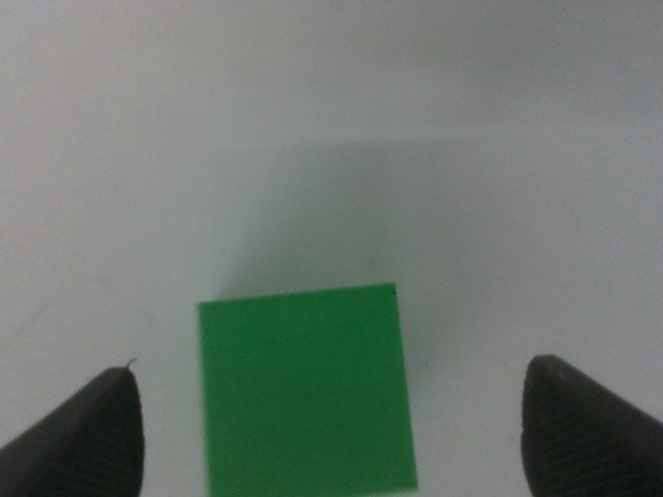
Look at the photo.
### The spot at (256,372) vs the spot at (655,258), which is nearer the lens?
the spot at (256,372)

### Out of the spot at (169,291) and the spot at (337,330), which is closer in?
the spot at (337,330)

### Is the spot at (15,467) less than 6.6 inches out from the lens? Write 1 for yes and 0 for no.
1

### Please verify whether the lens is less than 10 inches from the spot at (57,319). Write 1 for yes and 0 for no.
1

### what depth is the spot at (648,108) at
9.0 inches

